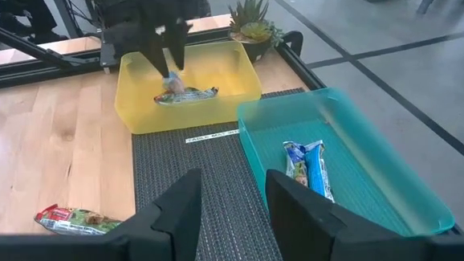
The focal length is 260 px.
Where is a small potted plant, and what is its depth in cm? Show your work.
Pixel: (254, 31)
Endpoints: (233, 38), (267, 20)
Apparent size = √((267 - 233)² + (38 - 20)²) = 38 px
Physical size ≈ 8.8 cm
Distance = focal length · physical size / apparent size = 260 · 8.8 / 38 = 60.2 cm
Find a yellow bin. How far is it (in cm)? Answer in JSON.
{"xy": [218, 67], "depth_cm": 60.0}
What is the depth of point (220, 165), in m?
0.42
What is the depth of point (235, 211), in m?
0.37
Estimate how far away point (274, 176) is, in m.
0.10
